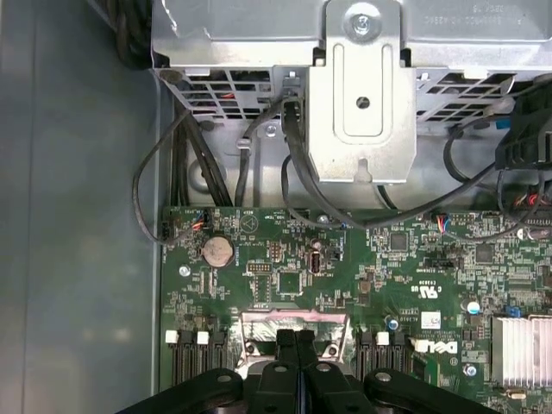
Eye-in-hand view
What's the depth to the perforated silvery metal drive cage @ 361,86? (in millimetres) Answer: 154 millimetres
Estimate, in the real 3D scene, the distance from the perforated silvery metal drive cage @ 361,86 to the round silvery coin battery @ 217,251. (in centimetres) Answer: 13.6 centimetres
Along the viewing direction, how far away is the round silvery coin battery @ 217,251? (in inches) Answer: 9.0 inches
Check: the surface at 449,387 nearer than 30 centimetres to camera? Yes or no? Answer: yes
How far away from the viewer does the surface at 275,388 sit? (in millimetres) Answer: 95 millimetres
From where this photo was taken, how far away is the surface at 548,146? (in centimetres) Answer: 15.8 centimetres
